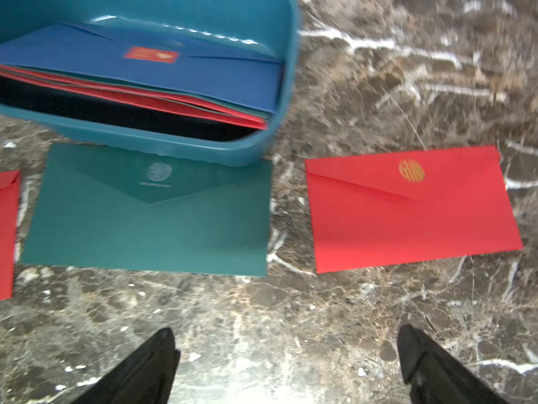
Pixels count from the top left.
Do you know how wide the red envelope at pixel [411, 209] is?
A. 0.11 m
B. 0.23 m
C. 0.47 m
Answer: A.
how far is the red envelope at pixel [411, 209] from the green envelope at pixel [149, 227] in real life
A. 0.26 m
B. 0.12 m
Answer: A.
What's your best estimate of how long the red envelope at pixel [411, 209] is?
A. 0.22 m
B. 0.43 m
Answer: A.
